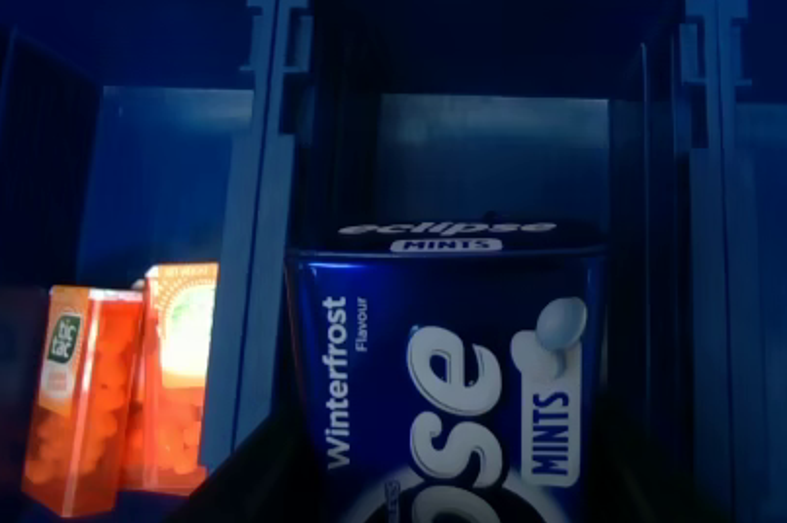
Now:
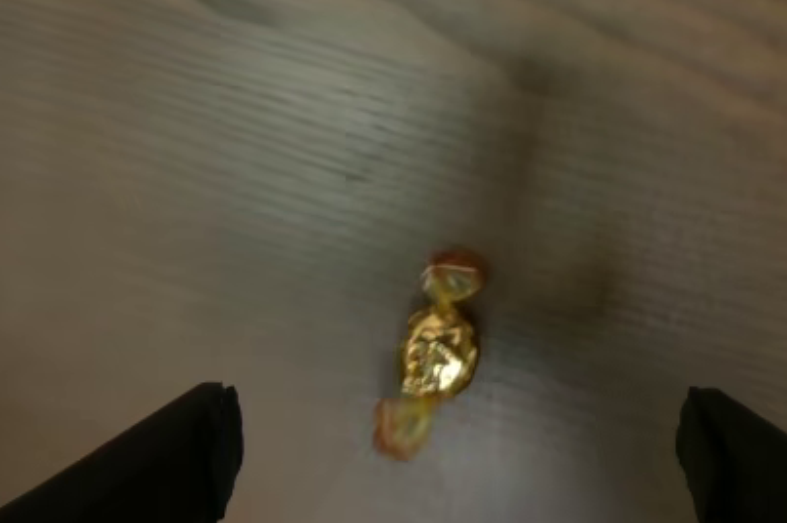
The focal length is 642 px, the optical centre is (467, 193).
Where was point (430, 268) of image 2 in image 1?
out of view
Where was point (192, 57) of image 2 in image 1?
out of view
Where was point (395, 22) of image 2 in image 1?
out of view
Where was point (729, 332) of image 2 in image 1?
out of view
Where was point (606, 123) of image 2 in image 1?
out of view
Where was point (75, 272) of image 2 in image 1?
out of view
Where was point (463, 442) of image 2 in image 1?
out of view
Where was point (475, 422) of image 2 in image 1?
out of view
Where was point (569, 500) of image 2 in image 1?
out of view
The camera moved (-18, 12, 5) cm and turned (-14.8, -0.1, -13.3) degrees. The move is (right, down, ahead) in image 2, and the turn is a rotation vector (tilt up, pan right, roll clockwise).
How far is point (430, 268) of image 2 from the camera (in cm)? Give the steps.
In image 1: out of view, so can't triangulate
Depth ~ 18.6 cm
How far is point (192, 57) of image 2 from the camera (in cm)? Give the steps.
In image 1: out of view, so can't triangulate
Depth ~ 18.6 cm
